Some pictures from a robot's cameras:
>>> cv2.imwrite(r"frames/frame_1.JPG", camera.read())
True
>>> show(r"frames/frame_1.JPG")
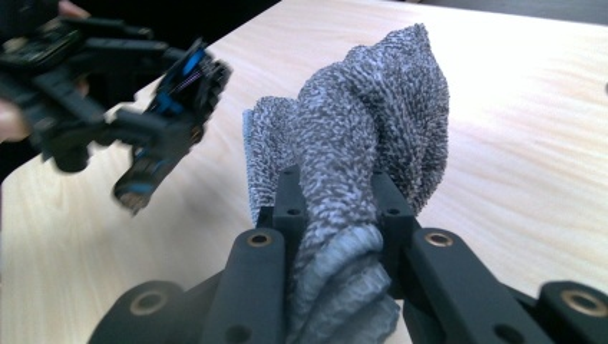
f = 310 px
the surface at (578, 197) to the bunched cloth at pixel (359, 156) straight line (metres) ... 0.207
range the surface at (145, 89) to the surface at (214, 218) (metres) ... 0.335
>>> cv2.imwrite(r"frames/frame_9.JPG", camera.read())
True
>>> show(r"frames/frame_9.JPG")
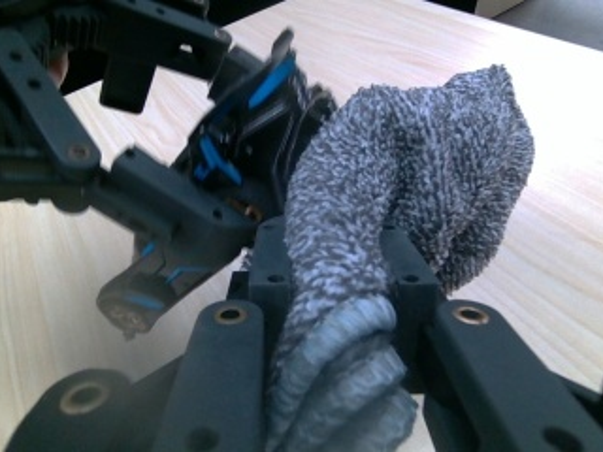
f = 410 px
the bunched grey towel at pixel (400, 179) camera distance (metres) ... 0.097
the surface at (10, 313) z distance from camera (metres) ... 0.273
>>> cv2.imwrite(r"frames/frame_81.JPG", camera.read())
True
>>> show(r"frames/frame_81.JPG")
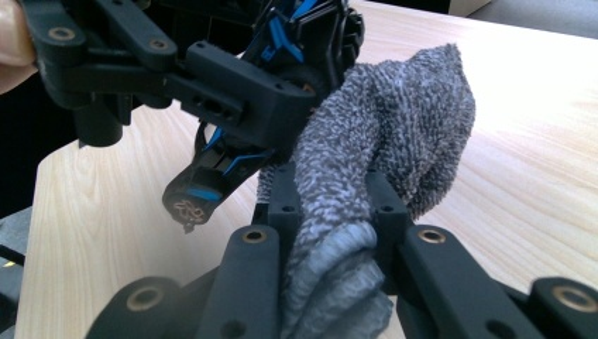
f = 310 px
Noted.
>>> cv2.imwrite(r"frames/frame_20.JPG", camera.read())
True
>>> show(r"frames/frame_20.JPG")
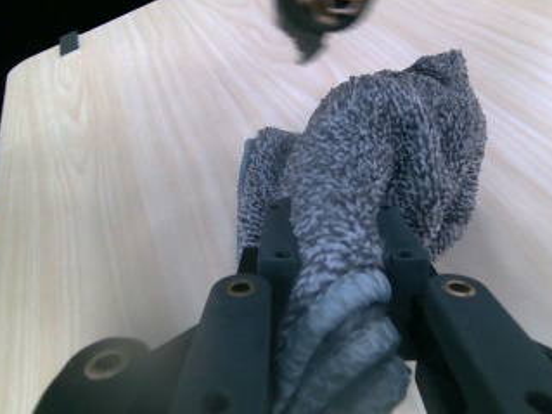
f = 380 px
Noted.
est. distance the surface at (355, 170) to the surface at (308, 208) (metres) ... 0.015
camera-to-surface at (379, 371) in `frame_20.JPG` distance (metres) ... 0.071
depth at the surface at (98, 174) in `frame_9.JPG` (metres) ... 0.102
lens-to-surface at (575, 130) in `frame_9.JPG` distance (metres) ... 0.300
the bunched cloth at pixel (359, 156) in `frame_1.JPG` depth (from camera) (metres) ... 0.087
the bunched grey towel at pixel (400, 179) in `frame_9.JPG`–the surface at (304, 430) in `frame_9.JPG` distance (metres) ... 0.058
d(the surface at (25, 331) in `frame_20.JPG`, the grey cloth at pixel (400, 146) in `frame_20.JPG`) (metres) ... 0.215
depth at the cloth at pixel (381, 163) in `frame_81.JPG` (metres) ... 0.100
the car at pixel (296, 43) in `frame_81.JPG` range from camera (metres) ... 0.095
